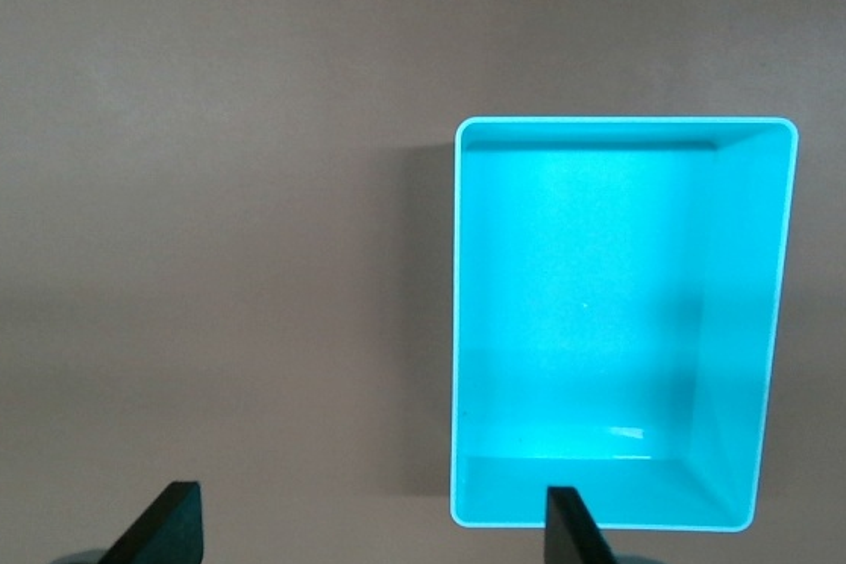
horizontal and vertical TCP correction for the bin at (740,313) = right 250 mm / up 7 mm
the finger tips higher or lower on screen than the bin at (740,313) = lower
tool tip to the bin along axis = 264 mm
